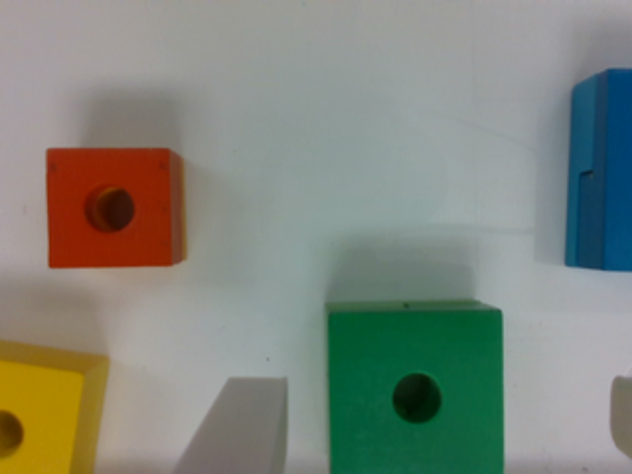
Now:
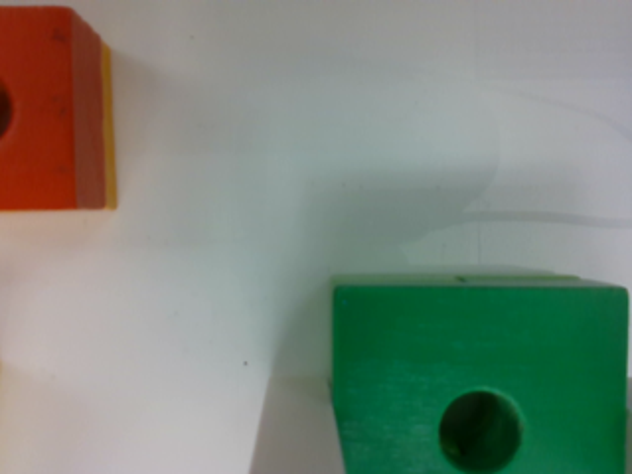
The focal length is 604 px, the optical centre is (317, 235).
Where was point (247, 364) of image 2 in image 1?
[269, 360]
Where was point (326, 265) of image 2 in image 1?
[322, 295]
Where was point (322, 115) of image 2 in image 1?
[318, 198]
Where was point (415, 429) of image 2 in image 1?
[378, 397]
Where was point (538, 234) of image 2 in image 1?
[459, 272]
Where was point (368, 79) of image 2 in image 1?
[347, 175]
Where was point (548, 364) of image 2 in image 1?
[457, 356]
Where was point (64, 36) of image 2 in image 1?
[165, 166]
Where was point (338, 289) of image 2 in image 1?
[330, 314]
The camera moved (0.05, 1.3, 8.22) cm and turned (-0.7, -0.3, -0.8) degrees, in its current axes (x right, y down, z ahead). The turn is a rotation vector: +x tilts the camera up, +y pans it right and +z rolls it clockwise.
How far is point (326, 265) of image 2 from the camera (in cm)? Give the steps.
Match in image 1: (322, 295)
Lens distortion: small
Corrected for the turn = (322, 295) rotated by (0.7, 0.3, 0.8) degrees = (324, 288)
Shift in y = 288 - 265 = 23 px
Pixels from centre = 288 - 235 = 53 px
Depth = (focal length · move down - pixels from centre · move ahead) / shift = (604 · 1.3 - 53 · 8.22) / 23 = (785.2 - 435.66) / 23 = 349.54 / 23 = 15.2 cm
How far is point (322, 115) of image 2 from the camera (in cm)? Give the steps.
Match in image 1: (318, 198)
Lens distortion: small
Corrected for the turn = (318, 198) rotated by (0.7, 0.3, 0.8) degrees = (322, 191)
Shift in y = 191 - 115 = 76 px
Pixels from centre = 191 - 235 = -44 px
Depth = (focal length · move down - pixels from centre · move ahead) / shift = (604 · 1.3 - (-44) · 8.22) / 76 = (785.2 - (-361.68)) / 76 = 1146.88 / 76 = 15.1 cm
